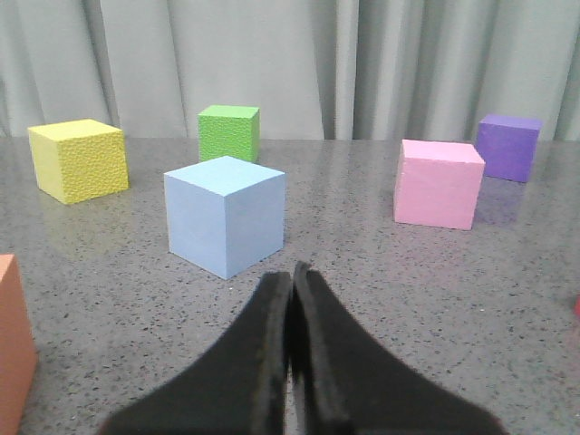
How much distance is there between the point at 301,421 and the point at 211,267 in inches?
8.46

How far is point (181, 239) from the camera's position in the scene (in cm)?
31.1

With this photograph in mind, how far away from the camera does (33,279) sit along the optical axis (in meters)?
0.287

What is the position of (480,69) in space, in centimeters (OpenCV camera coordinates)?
(28.3, -19.1, 66.8)

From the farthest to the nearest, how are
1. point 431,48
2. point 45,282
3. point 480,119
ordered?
point 480,119 > point 431,48 > point 45,282

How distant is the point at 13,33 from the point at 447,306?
0.597 m

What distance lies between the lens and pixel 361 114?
0.668m

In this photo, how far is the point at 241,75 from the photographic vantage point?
609 mm

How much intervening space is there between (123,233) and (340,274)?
0.174 metres

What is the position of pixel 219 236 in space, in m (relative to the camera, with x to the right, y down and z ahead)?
(-0.045, 0.025, 0.284)

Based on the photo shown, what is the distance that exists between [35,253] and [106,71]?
361mm

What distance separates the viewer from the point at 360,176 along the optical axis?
0.498 meters

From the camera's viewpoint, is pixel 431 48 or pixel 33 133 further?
pixel 431 48

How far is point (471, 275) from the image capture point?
1.015 ft

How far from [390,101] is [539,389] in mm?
489

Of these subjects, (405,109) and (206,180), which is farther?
(405,109)

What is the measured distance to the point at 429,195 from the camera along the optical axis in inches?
14.59

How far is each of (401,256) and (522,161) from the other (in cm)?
24.5

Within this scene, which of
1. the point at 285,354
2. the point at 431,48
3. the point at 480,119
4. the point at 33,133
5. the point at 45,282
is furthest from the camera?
the point at 480,119

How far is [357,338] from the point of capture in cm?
8.3

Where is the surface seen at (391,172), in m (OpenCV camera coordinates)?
(0.117, -0.029, 0.514)

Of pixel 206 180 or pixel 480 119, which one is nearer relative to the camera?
pixel 206 180

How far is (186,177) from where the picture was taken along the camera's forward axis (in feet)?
0.976
